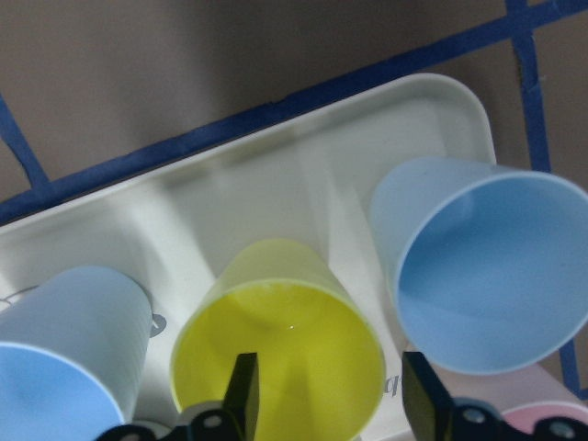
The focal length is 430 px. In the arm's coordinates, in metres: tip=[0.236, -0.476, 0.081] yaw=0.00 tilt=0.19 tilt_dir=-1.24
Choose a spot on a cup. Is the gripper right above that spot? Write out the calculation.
Cup: at (278, 305)
Where the gripper would land: (313, 299)
Gap right in the picture ≈ -0.018 m
Gap up in the picture ≈ -0.004 m
Picture right, in the arm's axes = (cos(yaw), sin(yaw)) = (cos(0.00), sin(0.00)) = (1.000, 0.000)
Picture up, in the arm's axes = (-sin(yaw), cos(yaw)) = (0.000, 1.000)
Move = gap right * picture right + gap up * picture up = -0.018 * (1.000, 0.000) + (-0.004) * (0.000, 1.000) = (-0.018, -0.004) m
Goal = tip + move = (0.236, -0.476) + (-0.018, -0.004) = (0.218, -0.480) m
Length of the move = sqrt((-0.018)^2 + (-0.004)^2) = 0.018 m
Lined up (within 0.02 m)? 0.018 < 0.02, so yes
